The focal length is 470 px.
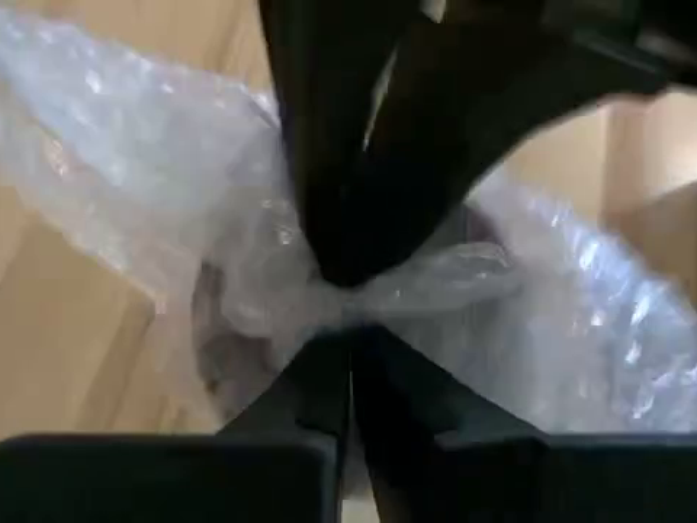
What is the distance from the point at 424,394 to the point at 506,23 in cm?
5.2

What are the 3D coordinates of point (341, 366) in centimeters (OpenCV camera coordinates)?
(-0.1, 1.7, 7.8)

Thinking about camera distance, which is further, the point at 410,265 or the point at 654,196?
the point at 654,196

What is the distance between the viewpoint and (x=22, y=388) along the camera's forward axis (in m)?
0.170

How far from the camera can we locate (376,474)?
8.2 cm

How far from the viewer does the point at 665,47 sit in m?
0.065

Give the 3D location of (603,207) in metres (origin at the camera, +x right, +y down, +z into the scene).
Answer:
(0.126, -0.027, 0.241)

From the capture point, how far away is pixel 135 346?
0.182 m

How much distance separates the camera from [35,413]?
169mm

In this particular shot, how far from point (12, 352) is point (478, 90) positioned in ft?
0.626

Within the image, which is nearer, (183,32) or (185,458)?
(185,458)

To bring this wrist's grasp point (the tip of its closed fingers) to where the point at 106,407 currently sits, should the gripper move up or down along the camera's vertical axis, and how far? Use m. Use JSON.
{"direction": "down", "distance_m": 0.038}

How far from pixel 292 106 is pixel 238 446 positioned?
5.0 cm

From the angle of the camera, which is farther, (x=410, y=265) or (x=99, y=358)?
(x=99, y=358)

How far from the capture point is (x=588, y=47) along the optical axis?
0.209 feet

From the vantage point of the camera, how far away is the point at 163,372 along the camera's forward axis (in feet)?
0.595

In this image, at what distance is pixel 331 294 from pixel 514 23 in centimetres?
5.8

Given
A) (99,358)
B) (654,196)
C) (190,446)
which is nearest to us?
(190,446)

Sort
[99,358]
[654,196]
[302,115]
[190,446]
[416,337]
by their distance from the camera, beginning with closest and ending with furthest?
[190,446], [302,115], [416,337], [99,358], [654,196]

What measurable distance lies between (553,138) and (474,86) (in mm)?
201

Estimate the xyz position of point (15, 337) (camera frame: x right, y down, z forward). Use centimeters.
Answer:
(-13.0, 3.0, 17.3)

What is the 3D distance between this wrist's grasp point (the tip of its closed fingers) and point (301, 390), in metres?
0.042

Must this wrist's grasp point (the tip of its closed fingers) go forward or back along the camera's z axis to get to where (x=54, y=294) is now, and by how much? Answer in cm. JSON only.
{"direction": "forward", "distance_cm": 7.0}

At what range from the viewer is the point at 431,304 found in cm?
9.9

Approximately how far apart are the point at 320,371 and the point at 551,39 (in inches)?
2.25

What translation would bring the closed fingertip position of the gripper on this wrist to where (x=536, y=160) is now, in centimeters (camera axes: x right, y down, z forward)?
(9.0, -6.9, 13.0)

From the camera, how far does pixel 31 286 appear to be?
7.04 inches
